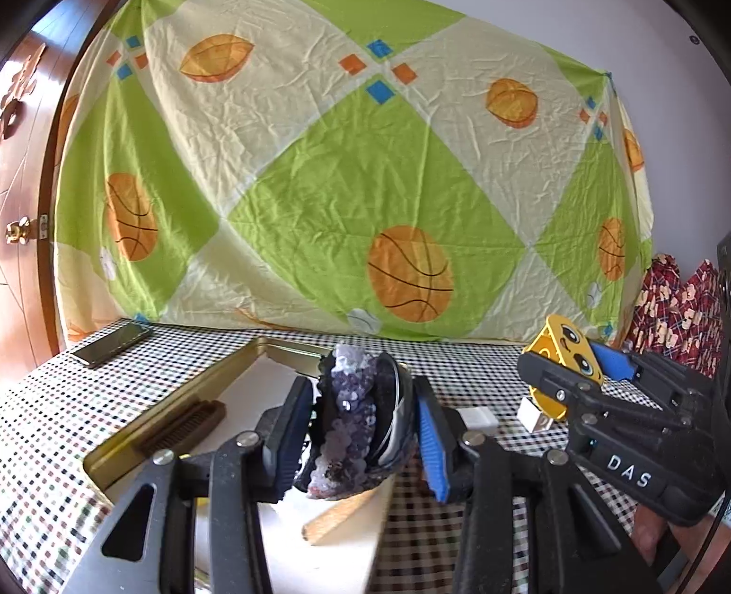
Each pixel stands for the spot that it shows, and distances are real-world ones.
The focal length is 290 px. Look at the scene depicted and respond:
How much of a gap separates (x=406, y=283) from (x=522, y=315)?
26.1cm

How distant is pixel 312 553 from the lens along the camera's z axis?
0.126m

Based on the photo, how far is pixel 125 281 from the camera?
1.298 ft

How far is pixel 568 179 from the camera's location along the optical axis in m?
0.472

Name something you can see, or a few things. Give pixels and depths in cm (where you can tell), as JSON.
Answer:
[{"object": "gold tin box", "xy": [189, 399], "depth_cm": 22.3}, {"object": "brown comb-like bar", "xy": [181, 427], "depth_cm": 19.9}, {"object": "phone", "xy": [111, 345]}, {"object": "white block", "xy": [477, 417], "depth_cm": 27.7}, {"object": "purple crystal rock", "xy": [352, 422], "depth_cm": 9.8}]

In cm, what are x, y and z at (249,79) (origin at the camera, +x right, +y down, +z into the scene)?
(-18.9, -36.5, 35.0)

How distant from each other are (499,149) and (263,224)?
1.427 ft

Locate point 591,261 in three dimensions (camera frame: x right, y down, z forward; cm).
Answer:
(52.7, -8.9, 52.1)

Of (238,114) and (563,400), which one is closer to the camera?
(563,400)

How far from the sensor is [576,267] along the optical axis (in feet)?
1.698

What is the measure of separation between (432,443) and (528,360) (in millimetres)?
92

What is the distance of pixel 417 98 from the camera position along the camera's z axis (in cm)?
40.2

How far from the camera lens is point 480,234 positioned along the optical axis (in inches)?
18.56

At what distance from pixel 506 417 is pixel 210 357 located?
1.368ft

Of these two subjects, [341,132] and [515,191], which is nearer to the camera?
[341,132]

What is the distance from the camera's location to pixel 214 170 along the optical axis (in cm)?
38.6

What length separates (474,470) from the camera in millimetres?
62

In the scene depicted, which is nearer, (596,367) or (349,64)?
(596,367)
